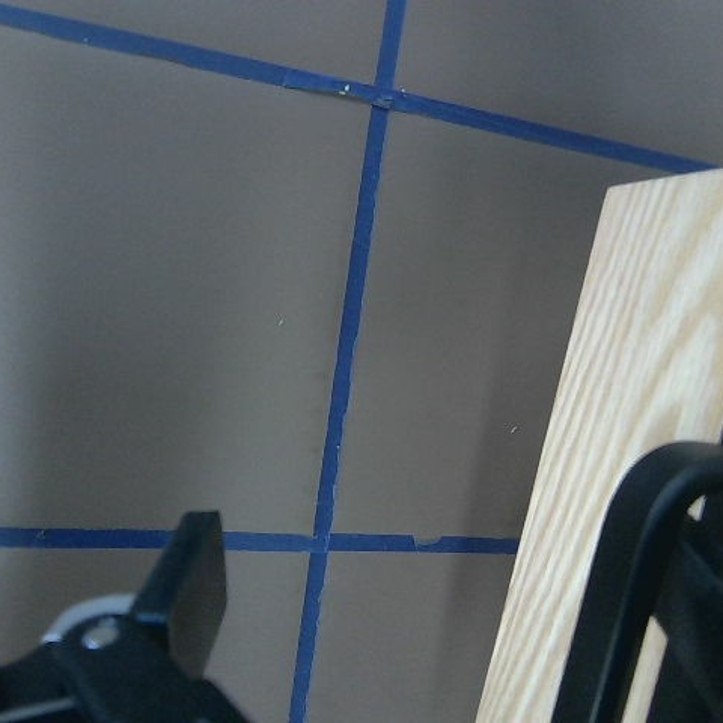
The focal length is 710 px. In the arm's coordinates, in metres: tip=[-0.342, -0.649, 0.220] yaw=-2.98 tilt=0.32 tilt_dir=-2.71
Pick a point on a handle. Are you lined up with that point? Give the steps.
Handle: at (642, 571)
Spot straight below the gripper: (286, 387)
Gap right in the picture ~ 0.027 m
Gap up in the picture ~ 0.003 m
Picture right, in the arm's axes = (cos(yaw), sin(yaw)) = (cos(-2.98), sin(-2.98)) = (-0.987, -0.161)
Picture up, in the arm's axes = (-sin(yaw), cos(yaw)) = (0.161, -0.987)
Move = gap right * picture right + gap up * picture up = 0.027 * (-0.987, -0.161) + 0.003 * (0.161, -0.987) = (-0.026, -0.007) m
Target = tip + move = (-0.342, -0.649) + (-0.026, -0.007) = (-0.368, -0.656) m
Distance to move = sqrt((-0.026)**2 + (-0.007)**2) = 0.027 m
Lined up (within 0.02 m)? 0.027 >= 0.02, so no
